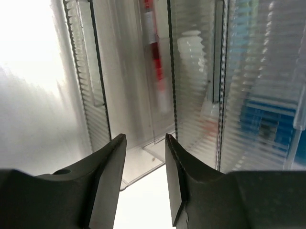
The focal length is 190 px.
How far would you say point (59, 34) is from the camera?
0.154 metres

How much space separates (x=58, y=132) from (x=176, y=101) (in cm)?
11.5

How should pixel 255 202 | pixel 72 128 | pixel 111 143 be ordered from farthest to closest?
1. pixel 72 128
2. pixel 111 143
3. pixel 255 202

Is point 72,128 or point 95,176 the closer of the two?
point 95,176

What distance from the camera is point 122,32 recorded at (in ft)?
0.616

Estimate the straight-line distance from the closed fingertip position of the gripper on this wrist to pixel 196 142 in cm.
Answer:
5.6

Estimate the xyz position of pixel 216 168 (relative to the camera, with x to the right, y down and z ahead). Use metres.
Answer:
(0.057, 0.046, 0.168)

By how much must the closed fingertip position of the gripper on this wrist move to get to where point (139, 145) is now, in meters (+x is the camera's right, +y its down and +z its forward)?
(-0.011, 0.020, 0.095)

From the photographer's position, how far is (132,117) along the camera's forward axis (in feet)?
0.740

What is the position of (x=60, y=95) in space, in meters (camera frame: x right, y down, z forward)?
(-0.083, -0.020, 0.168)

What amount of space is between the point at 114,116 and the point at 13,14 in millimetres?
121

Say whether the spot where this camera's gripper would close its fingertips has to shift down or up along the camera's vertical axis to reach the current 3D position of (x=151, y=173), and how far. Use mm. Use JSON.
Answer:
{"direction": "down", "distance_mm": 67}

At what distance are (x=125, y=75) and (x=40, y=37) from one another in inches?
3.29

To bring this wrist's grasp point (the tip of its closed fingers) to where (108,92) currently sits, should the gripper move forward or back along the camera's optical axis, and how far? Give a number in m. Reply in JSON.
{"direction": "forward", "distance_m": 0.047}

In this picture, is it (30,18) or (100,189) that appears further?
(30,18)

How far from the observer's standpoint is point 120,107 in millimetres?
211

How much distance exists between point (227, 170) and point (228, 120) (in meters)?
0.047

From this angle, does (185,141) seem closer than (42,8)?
No

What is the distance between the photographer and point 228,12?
11.3cm

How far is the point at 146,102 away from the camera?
23.1 centimetres

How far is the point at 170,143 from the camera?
0.395 feet

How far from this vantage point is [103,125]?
150 mm

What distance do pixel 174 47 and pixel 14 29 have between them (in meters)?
0.123

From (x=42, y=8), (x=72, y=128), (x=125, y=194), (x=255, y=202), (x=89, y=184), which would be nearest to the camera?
(x=255, y=202)

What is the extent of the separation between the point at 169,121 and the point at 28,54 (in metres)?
0.179

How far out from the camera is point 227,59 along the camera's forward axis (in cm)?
12.6

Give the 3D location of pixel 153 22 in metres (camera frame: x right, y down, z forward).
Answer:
(0.000, -0.104, 0.204)
